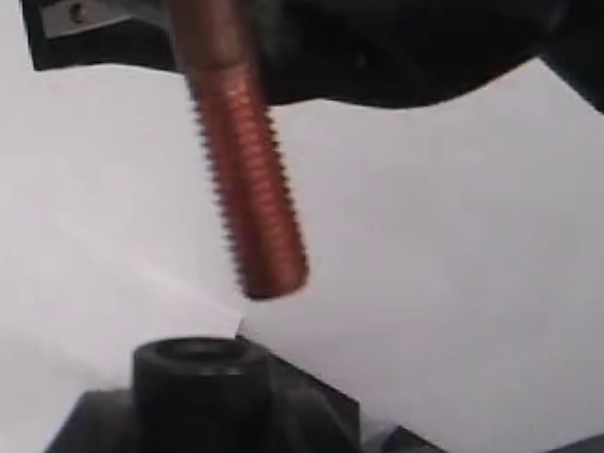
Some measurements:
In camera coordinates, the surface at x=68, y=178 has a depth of 28 inches.
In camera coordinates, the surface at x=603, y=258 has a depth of 27 inches.
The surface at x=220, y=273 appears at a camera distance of 29 inches.
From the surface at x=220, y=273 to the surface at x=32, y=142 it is 7 inches.
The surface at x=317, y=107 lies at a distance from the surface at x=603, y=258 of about 9 inches.
